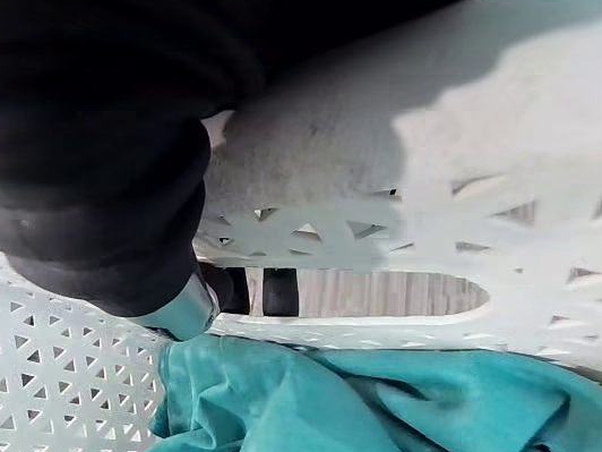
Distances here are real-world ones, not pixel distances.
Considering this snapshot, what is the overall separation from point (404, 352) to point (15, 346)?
16.2 centimetres

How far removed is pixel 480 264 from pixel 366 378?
7.6cm

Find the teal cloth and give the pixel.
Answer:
[372,429]

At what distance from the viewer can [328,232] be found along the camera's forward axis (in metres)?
0.073

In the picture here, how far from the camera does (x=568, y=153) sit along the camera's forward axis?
0.156ft

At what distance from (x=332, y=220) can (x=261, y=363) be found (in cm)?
9.0

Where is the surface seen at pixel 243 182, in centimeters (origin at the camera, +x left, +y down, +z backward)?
(1.2, -0.9, -7.1)

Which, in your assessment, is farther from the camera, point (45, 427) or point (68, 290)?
point (45, 427)

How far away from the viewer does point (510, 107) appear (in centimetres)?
5.0

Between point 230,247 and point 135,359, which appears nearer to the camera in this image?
point 230,247

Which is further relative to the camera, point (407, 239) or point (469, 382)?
point (469, 382)

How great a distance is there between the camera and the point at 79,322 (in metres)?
0.158

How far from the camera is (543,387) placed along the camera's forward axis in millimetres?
101

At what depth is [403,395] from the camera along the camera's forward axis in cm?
11.7

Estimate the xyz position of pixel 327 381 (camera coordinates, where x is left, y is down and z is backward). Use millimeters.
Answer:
(-10, 57, -124)

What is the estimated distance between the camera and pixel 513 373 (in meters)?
0.105

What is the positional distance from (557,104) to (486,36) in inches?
0.51

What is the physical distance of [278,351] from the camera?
136 millimetres
